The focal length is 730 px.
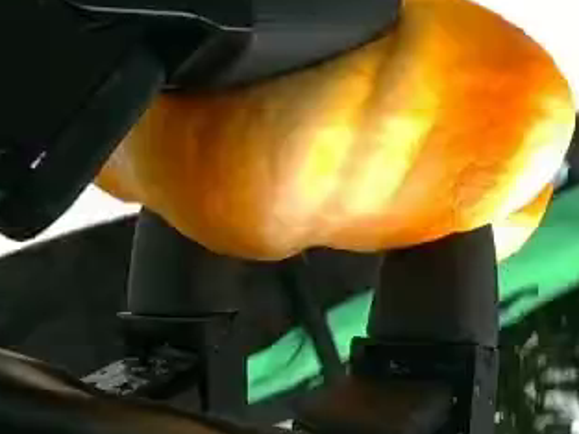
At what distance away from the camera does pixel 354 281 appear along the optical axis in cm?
79.7

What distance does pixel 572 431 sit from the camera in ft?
13.200

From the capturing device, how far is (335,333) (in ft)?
2.583

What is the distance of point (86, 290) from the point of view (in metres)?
0.707

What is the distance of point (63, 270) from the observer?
69.9cm
